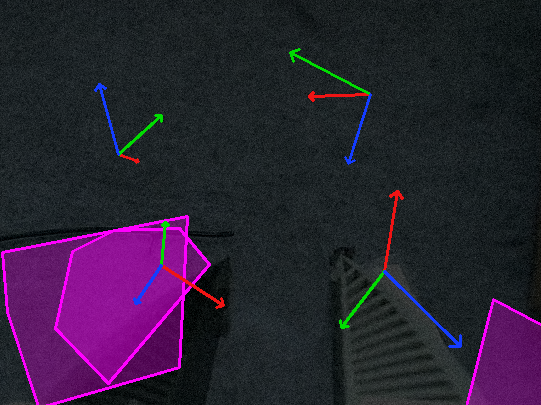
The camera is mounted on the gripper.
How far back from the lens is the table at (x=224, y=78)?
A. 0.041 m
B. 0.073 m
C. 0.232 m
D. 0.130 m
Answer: C. 0.232 m
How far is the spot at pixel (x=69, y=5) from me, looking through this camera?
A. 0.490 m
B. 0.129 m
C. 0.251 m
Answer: C. 0.251 m
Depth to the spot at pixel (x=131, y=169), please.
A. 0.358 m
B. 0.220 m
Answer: B. 0.220 m
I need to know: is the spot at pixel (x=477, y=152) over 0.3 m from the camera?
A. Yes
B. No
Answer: B. No
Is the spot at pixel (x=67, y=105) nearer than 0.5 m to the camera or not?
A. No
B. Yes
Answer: B. Yes
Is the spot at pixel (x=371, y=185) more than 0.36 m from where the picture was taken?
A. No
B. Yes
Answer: A. No
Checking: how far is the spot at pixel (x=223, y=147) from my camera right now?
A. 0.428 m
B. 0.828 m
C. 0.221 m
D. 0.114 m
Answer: C. 0.221 m
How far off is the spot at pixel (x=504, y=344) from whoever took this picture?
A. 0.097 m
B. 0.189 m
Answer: B. 0.189 m
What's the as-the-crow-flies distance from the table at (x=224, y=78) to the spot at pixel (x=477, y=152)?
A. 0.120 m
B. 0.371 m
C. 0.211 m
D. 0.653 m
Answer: A. 0.120 m
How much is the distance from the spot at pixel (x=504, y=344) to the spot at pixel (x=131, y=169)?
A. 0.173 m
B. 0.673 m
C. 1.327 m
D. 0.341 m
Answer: A. 0.173 m
